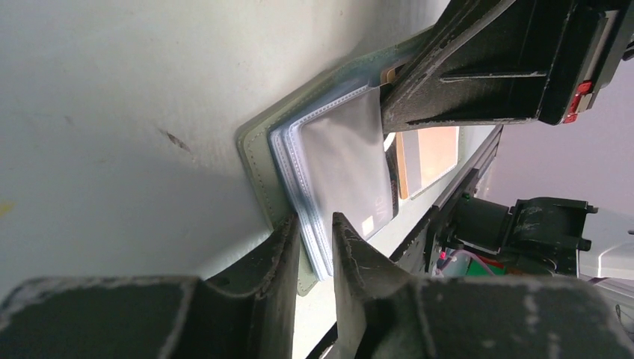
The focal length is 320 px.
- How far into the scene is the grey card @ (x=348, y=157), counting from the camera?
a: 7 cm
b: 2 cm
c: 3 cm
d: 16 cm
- d
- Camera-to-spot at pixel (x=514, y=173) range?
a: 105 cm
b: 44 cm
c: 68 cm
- c
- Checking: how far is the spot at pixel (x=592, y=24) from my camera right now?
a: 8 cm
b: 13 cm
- b
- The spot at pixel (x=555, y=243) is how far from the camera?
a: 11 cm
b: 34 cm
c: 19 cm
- b
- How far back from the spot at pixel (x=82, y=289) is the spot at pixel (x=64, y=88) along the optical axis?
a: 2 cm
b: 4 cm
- b
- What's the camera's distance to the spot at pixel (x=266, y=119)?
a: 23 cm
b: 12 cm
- b
